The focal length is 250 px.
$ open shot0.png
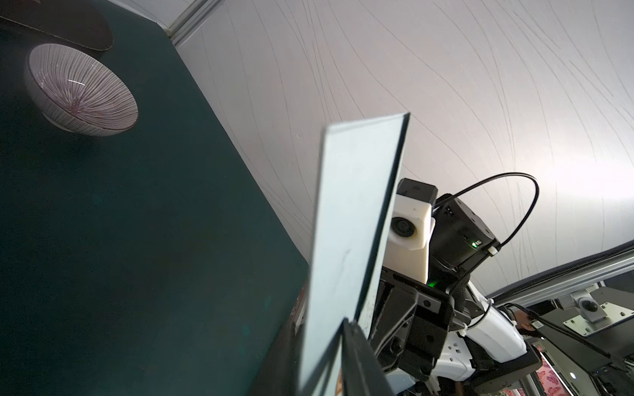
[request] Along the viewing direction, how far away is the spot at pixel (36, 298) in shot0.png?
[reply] 23.3 cm
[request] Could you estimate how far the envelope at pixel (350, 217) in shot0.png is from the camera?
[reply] 7.1 cm
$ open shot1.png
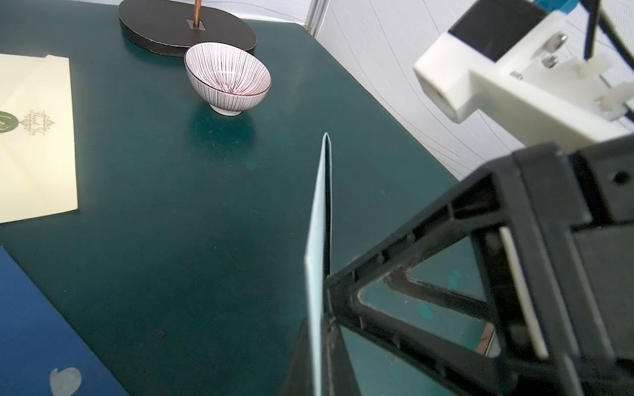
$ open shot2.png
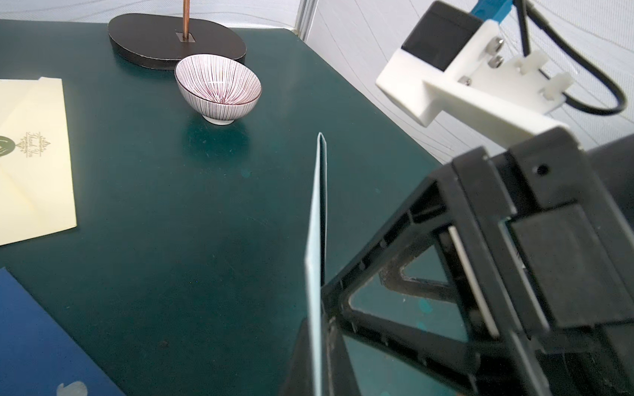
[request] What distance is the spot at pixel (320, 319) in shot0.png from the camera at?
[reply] 6.8 cm
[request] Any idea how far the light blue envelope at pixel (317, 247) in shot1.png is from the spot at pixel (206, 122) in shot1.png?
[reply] 32.3 cm
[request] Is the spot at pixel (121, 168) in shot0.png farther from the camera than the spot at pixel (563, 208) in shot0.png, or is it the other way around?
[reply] The spot at pixel (563, 208) in shot0.png
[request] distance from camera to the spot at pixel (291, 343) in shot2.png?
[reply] 23.8 cm
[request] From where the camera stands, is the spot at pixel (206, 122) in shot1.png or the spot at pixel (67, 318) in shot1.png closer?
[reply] The spot at pixel (67, 318) in shot1.png
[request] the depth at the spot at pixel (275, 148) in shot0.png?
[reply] 68.7 cm
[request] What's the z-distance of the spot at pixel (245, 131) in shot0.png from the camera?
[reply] 69.6 cm
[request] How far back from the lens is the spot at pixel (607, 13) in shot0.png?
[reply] 48.4 cm
